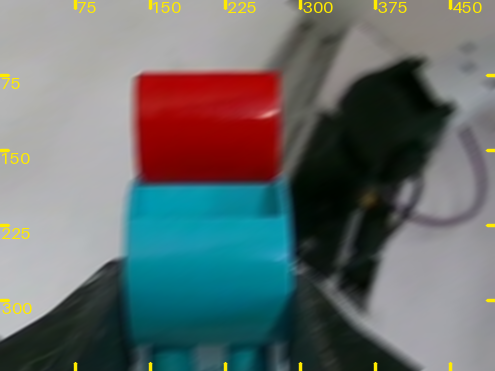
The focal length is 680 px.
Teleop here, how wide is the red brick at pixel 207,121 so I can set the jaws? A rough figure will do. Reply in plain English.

31 mm

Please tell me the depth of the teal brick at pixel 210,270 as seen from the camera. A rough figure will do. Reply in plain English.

That's 130 mm.

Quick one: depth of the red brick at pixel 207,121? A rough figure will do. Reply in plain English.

It's about 146 mm away.

